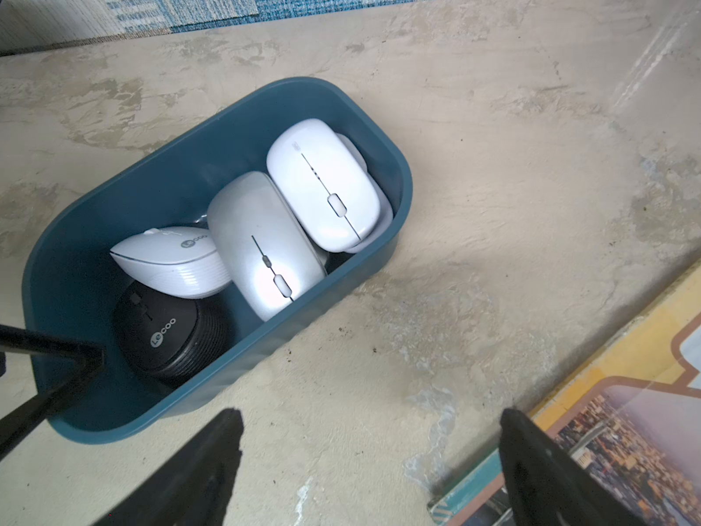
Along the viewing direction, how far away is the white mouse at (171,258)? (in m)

0.203 m

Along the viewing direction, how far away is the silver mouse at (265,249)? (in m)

0.200 m

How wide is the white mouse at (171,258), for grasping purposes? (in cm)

5.7 cm

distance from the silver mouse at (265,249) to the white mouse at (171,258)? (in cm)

6.6 cm

